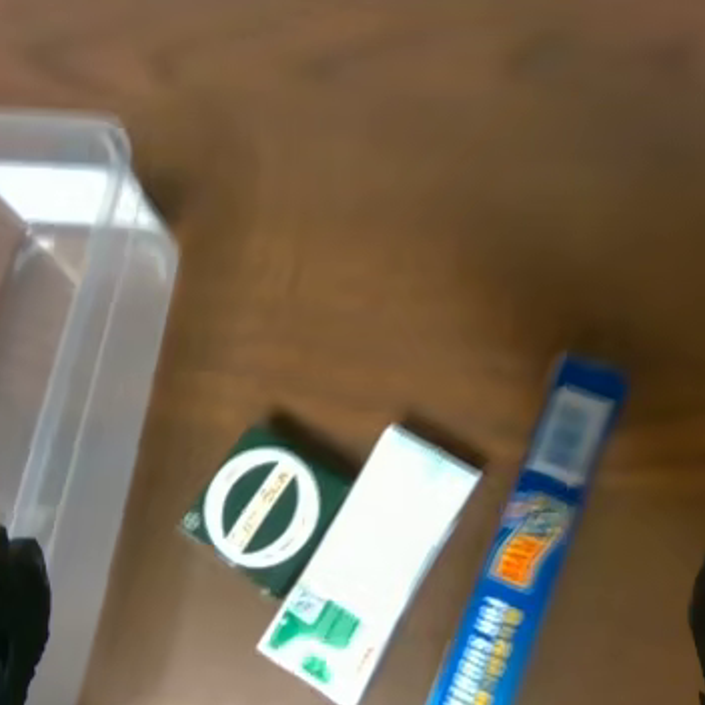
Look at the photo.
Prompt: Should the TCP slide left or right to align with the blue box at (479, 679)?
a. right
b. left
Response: a.

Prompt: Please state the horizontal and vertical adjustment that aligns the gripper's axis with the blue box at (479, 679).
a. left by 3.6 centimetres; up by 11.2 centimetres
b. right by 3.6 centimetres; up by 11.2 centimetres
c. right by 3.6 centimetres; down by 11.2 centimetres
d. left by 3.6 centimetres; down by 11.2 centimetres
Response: c.

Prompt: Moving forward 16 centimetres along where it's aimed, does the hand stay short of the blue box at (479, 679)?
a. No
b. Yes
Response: a.

